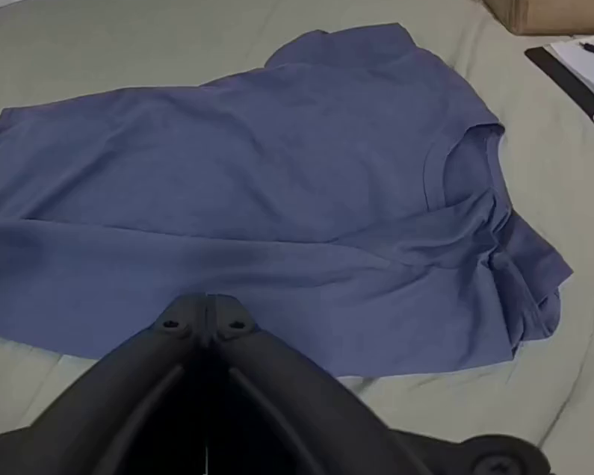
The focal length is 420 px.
(1) Find the distance between the surface at (231, 51) and the camera. Tell me briefly.
Solution: About 56.3 cm.
(2) Find the depth of the surface at (93, 386). Tell me briefly.
Solution: 7.1 cm.
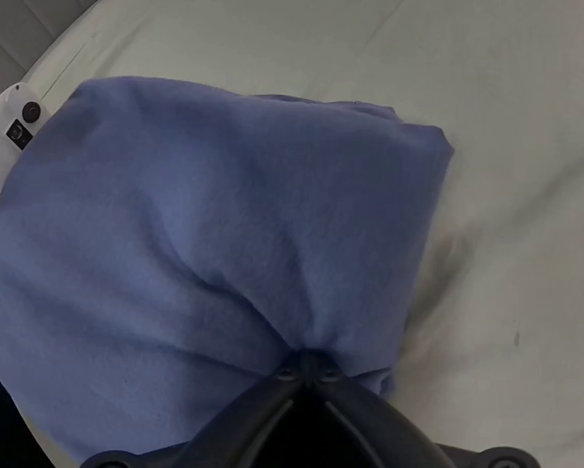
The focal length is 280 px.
(3) Find the distance between the surface at (323, 369) and the camera. Tell me briefly.
Solution: About 9.2 cm.
(4) Find the depth of the surface at (170, 43). Tell me briefly.
Solution: 21.6 cm.
